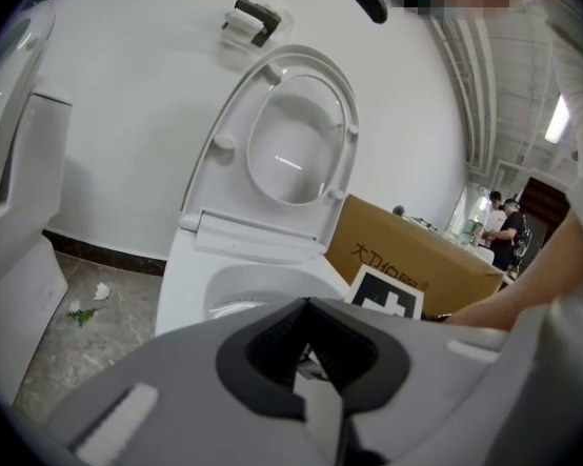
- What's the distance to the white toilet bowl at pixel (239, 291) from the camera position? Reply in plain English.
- Measured from the camera, the white toilet bowl at pixel (239, 291) is 31.0 centimetres away.
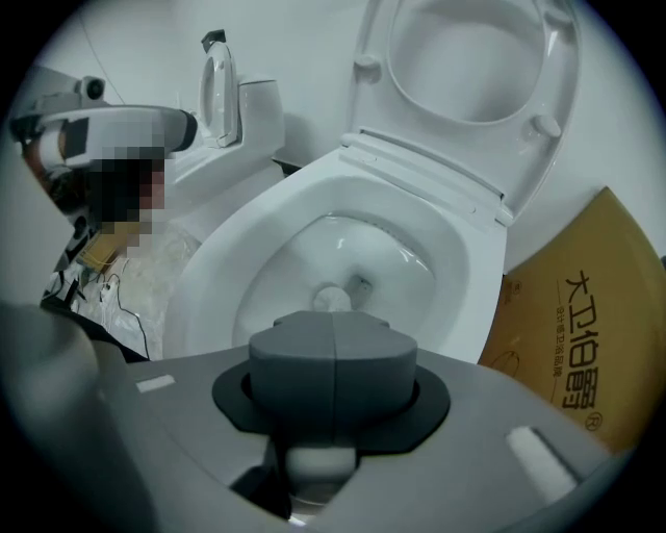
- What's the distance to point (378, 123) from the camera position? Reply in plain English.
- Measured from the camera, point (378, 123) is 23.9 centimetres away.
